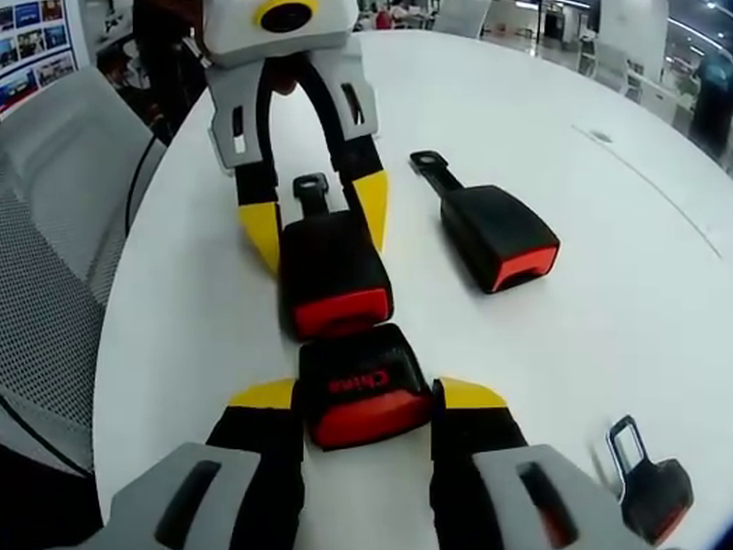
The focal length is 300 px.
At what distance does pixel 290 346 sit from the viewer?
0.146 metres

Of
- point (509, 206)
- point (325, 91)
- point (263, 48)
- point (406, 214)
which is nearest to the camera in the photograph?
point (263, 48)

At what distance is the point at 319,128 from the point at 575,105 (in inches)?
18.74

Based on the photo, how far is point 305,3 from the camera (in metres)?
0.083

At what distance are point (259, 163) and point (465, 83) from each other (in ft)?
1.515

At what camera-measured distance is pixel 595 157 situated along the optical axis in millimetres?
269

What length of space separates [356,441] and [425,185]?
19.3 cm

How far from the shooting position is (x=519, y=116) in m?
0.330

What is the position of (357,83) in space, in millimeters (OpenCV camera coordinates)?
(-4, -105, 139)

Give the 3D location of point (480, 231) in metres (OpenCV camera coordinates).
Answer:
(0.062, -0.023, 0.153)

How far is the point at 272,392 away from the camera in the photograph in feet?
0.302

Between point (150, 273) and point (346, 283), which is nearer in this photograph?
point (346, 283)

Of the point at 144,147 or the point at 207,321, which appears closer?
the point at 207,321

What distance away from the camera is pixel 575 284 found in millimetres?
159

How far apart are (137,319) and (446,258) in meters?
0.209

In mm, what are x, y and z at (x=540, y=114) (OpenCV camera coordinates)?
(268, -237, 344)

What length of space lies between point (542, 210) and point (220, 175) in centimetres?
30.0

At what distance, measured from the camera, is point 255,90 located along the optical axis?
0.125m

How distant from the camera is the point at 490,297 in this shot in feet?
0.520

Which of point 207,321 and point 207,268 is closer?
point 207,321

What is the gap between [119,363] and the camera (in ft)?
0.439

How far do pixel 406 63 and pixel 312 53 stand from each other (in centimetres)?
55.5

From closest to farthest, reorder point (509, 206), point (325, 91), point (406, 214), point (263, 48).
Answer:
point (263, 48)
point (325, 91)
point (509, 206)
point (406, 214)
